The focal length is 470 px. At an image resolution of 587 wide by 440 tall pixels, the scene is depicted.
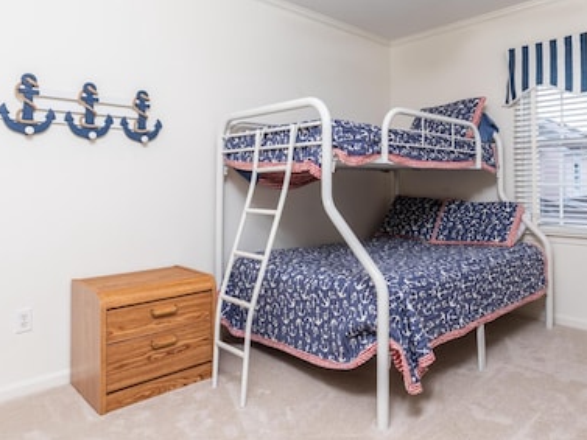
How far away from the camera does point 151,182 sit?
276 centimetres

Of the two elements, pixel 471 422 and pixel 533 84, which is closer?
pixel 471 422

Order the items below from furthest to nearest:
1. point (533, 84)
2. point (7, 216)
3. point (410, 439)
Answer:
point (533, 84) > point (7, 216) > point (410, 439)

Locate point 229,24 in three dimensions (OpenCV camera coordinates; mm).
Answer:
(-418, -1301, 3052)

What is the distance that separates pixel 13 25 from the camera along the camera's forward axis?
226cm

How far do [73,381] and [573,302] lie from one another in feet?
10.3

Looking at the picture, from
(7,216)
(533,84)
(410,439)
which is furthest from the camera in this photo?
(533,84)

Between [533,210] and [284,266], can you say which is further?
[533,210]

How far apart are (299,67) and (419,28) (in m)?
1.17

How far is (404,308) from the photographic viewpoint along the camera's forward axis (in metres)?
2.10

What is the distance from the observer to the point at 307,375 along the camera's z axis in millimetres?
2586

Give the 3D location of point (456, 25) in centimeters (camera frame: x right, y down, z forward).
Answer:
(134, -160, 368)

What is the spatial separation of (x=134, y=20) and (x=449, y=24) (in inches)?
97.5

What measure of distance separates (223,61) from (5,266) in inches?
66.7

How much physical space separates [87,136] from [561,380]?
2.76 metres

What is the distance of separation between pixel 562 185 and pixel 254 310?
2.36m

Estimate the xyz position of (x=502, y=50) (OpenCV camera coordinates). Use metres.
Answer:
(1.61, -1.31, 3.45)

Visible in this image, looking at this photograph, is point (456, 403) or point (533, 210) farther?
point (533, 210)

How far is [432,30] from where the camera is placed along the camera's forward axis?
384cm

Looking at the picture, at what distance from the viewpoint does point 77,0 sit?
96.0 inches

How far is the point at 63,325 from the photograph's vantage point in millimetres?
2526

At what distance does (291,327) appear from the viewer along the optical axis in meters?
2.38

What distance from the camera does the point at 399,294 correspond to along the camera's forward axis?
2.10 m
